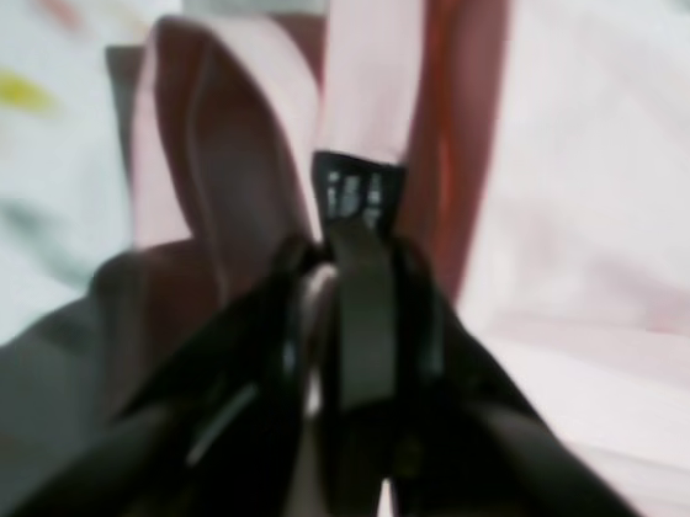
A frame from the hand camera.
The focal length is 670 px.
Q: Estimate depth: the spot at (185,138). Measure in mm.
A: Around 136 millimeters.
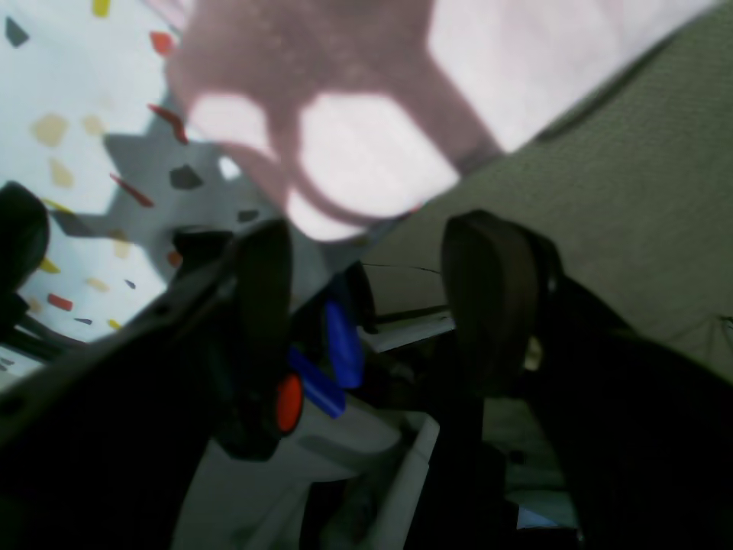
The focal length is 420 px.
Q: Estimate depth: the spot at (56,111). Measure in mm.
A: Around 114 millimeters.
